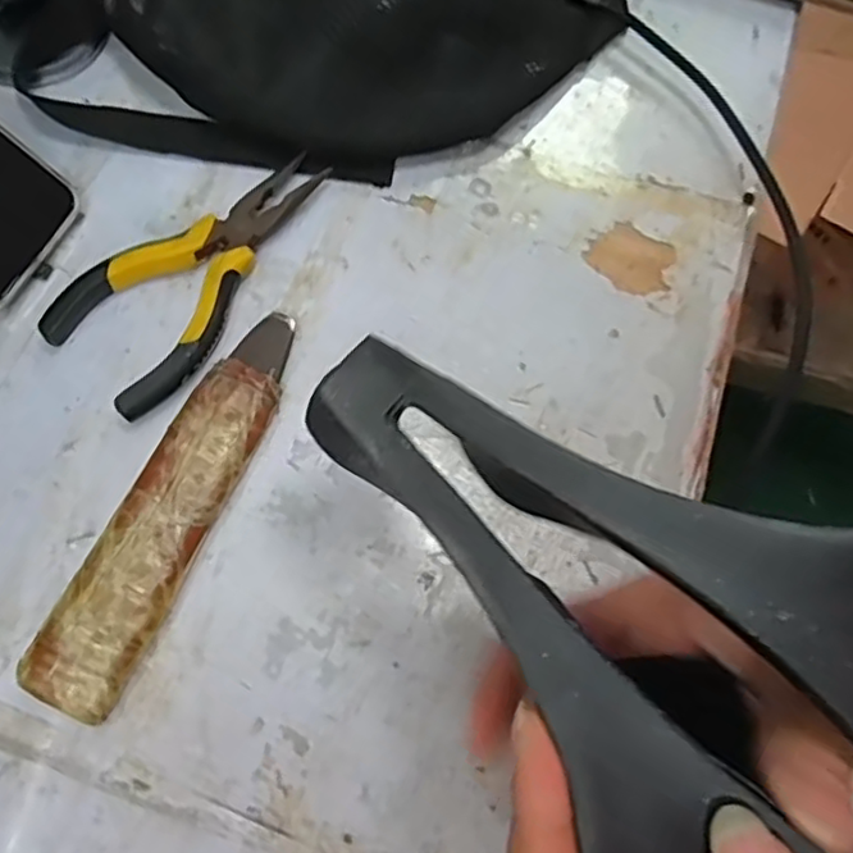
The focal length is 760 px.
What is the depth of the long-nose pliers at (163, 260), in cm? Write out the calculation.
Edges: (40, 333), (329, 169)
Actual span across the view ≈ 16.0 cm
Apparent span = sqrt((329 - 40)^2 + (333 - 169)^2) = 332 px
Depth = focal length * actual span / apparent span = 760 * 16.0 / 332 = 36.6 cm
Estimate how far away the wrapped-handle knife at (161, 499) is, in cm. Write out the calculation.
Edges: (287, 315), (55, 705)
Actual span across the view ≈ 19.6 cm
Apparent span = sqrt((287 - 55)^2 + (705 - 315)^2) = 454 px
Depth = focal length * actual span / apparent span = 760 * 19.6 / 454 = 32.8 cm
